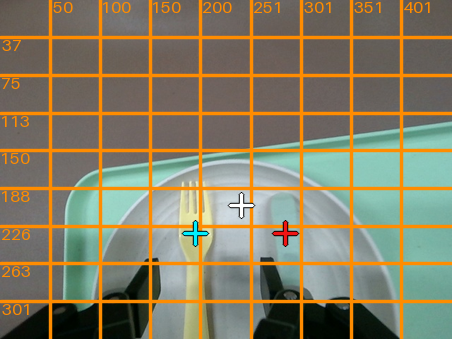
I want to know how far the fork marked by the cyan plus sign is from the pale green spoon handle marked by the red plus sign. 6.5 centimeters
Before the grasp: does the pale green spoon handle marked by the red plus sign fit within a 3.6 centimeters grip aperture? yes
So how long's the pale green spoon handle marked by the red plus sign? 6.1 centimeters
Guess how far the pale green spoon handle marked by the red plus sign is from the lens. 18.3 centimeters
